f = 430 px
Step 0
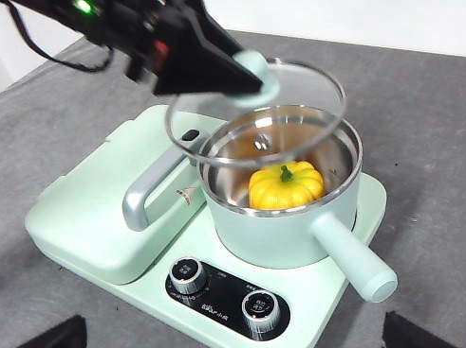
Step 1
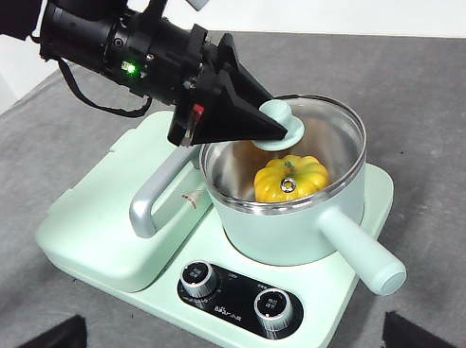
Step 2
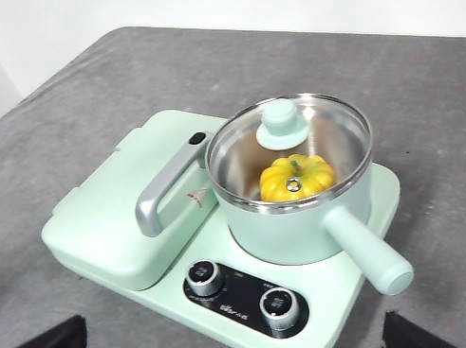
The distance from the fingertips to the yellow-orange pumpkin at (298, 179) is 25.7 cm.
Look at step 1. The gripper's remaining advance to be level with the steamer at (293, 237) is 25.2 cm.
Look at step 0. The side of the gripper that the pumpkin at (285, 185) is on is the right.
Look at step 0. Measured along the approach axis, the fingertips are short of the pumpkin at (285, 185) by 30.5 cm.
